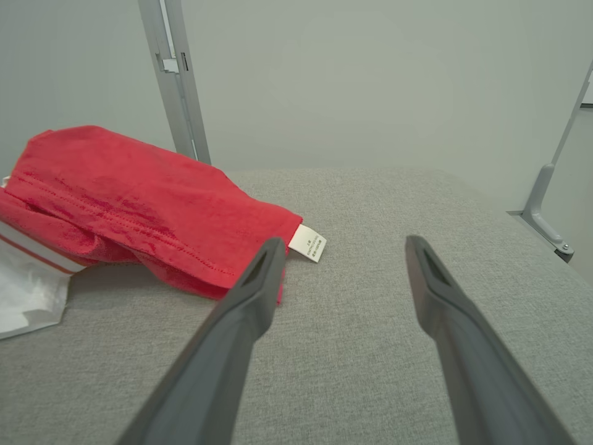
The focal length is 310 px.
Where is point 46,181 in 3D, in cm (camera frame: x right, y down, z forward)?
(-17.8, -2.9, 23.1)

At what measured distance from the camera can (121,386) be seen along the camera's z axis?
0.20 m

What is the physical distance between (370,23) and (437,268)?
70.1cm

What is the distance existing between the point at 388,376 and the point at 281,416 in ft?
0.24

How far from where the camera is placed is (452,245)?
30.1 cm

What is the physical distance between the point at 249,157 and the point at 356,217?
0.50 m

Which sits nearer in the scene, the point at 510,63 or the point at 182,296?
the point at 182,296

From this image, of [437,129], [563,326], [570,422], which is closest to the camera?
[570,422]

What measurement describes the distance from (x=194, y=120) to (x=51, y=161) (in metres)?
0.53

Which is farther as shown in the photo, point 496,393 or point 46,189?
point 46,189

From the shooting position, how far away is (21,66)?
63.5 cm

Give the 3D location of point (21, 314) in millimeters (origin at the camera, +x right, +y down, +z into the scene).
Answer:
(-197, 66, 232)

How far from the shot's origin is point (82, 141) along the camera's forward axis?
25.5 centimetres

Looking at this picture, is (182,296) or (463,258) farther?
(463,258)

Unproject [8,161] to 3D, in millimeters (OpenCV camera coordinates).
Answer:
(-655, -140, 736)

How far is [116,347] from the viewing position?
0.710ft

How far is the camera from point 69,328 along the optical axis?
0.23 metres

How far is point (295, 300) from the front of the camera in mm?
244

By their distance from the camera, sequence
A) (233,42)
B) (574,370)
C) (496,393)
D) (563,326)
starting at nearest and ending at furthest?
1. (496,393)
2. (574,370)
3. (563,326)
4. (233,42)

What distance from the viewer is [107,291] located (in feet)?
0.84

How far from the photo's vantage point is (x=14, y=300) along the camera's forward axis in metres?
0.23

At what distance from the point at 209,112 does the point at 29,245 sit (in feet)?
1.82

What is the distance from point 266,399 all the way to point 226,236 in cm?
12.2
